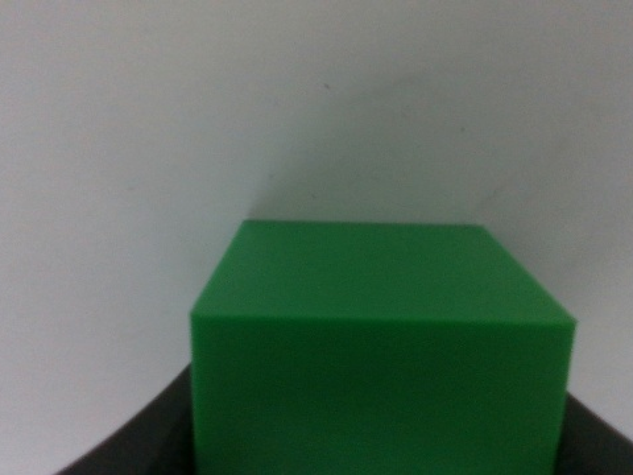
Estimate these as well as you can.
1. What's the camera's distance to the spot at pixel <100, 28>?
about 4.7 in
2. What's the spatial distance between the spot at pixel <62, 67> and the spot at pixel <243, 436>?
about 3.2 in
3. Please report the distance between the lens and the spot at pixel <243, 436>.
about 3.3 in
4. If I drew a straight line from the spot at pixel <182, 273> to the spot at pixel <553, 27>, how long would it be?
about 3.6 in
